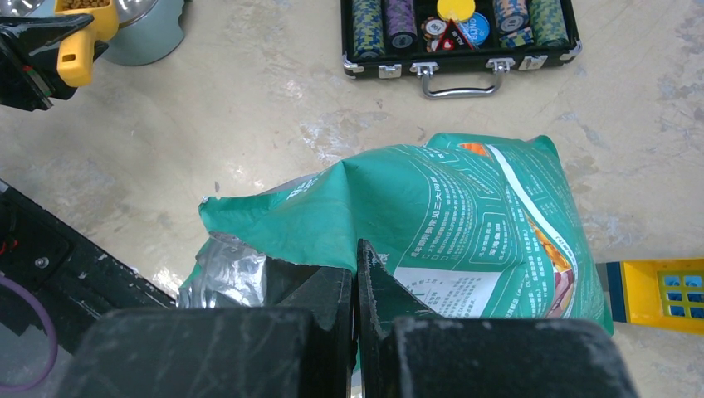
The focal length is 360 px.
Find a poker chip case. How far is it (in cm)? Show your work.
Location: (387, 53)
Edge pixels: (342, 49), (581, 49)
Apparent size = 581 − 342 = 239 px
Physical size ≈ 29.9 cm
Distance from the camera = focal length × physical size ÷ apparent size = 360 × 29.9 ÷ 239 = 45.0 cm
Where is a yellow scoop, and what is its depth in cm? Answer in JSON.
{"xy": [76, 49], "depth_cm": 34.3}
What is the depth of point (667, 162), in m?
0.444
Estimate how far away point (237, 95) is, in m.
0.492
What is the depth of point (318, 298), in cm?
8.7
